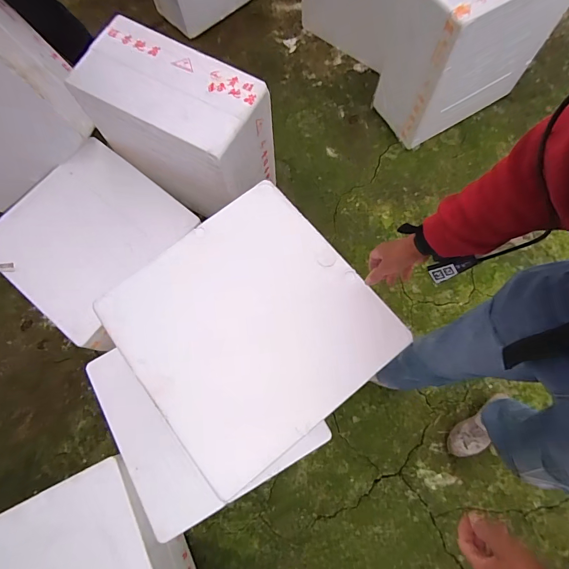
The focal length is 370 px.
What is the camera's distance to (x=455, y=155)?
1399 mm

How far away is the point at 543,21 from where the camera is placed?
110.8cm

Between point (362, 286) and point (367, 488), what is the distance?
2.248ft

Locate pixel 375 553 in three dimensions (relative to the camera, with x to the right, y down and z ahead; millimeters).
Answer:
(255, 761, 1036)

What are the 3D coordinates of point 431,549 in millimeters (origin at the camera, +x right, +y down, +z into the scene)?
(414, 748, 1040)

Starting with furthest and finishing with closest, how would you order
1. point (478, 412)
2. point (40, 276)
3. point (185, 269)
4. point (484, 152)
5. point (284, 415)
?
point (484, 152)
point (478, 412)
point (40, 276)
point (185, 269)
point (284, 415)

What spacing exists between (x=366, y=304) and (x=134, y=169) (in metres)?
0.856

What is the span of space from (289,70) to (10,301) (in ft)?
4.653

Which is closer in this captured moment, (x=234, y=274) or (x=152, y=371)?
(x=152, y=371)

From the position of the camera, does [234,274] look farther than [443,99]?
No

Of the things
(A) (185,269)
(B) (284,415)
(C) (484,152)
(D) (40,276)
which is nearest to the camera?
(B) (284,415)

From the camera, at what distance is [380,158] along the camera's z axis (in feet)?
4.601

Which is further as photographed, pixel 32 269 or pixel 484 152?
pixel 484 152

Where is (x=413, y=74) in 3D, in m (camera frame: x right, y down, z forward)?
(0.433, -0.707, 1.256)

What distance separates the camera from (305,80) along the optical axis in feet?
4.995

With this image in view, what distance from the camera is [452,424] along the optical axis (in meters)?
1.110

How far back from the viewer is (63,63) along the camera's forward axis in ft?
3.673

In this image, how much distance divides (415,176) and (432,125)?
17.5cm

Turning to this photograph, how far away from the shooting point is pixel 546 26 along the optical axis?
113.8 cm

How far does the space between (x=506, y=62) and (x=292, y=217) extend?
0.983 meters

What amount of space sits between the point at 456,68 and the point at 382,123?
1.223ft

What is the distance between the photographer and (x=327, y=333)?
73.5 cm

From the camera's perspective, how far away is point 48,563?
809mm
